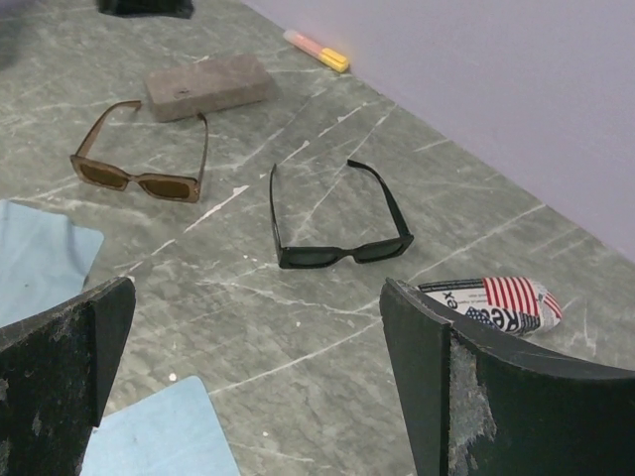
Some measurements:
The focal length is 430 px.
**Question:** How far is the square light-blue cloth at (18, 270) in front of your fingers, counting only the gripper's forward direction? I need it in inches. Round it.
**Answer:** 7

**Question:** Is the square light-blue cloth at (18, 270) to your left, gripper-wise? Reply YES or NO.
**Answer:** YES

